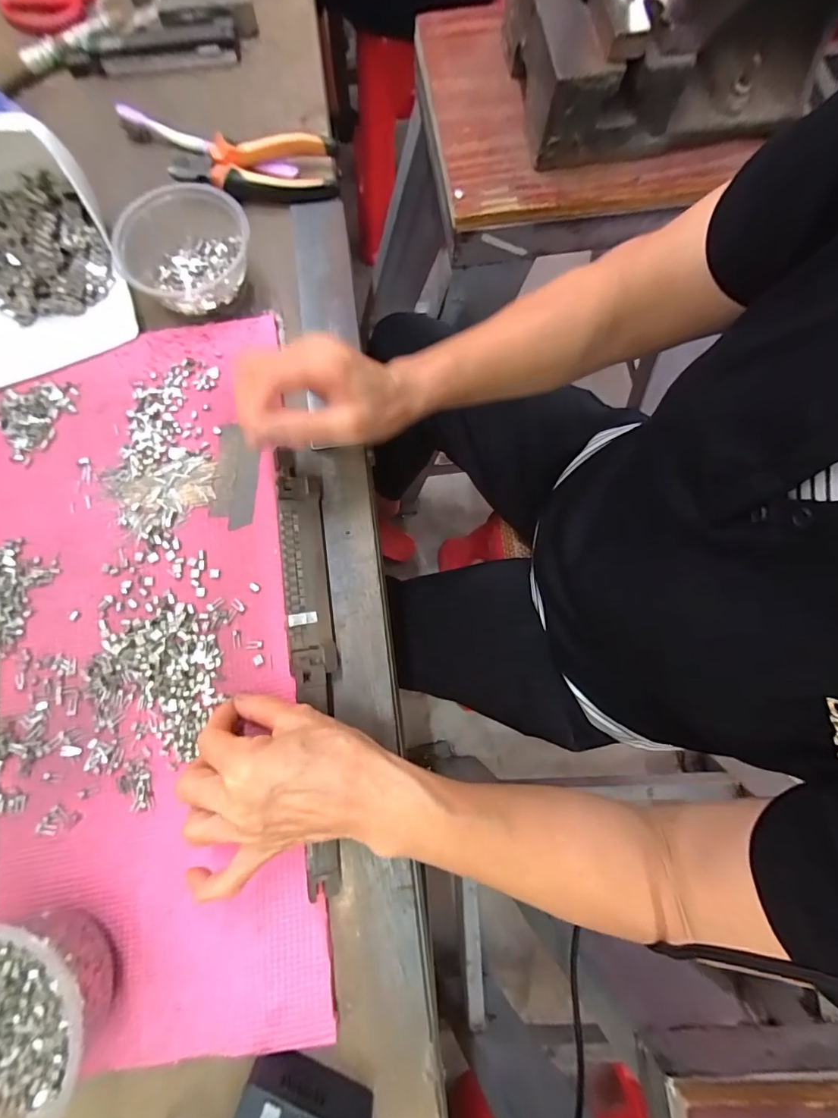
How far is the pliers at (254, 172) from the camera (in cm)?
41.4
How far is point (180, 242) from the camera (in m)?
0.352
